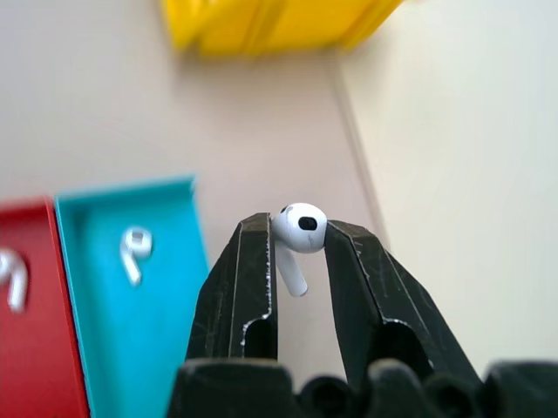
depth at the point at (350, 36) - 27.4 centimeters.
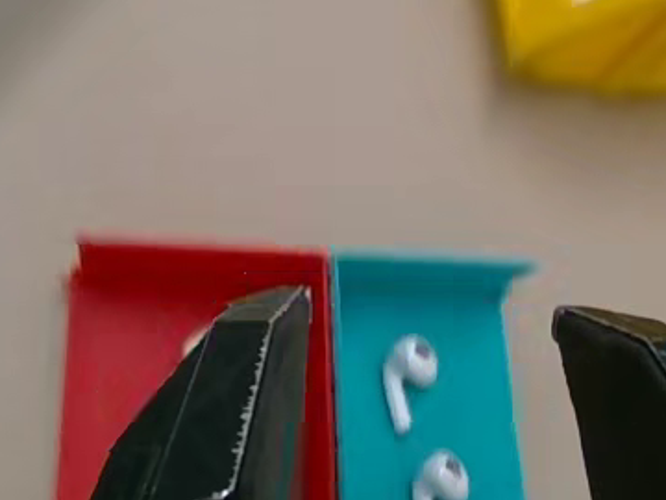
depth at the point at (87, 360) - 21.9 centimeters.
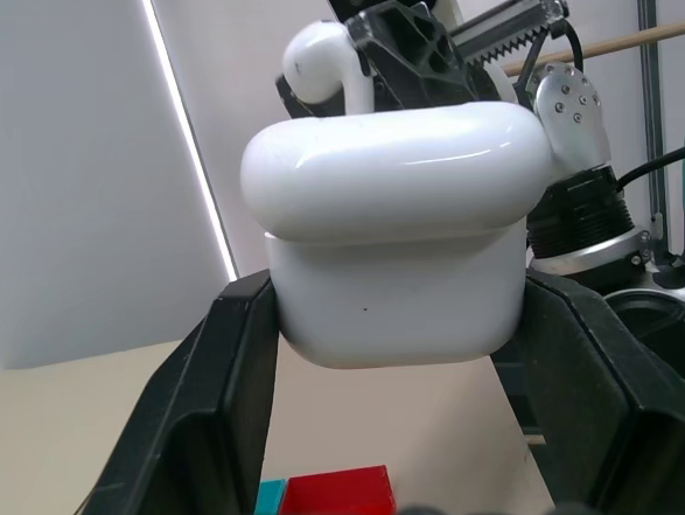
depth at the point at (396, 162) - 7.1 centimeters.
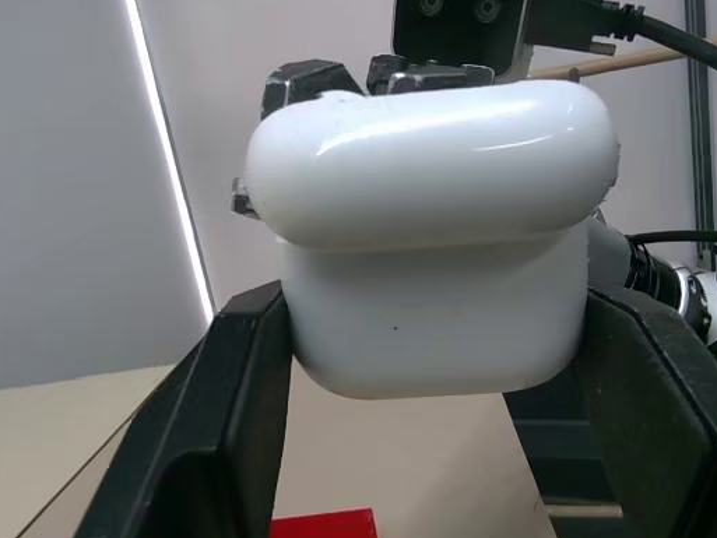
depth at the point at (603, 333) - 8.4 centimeters.
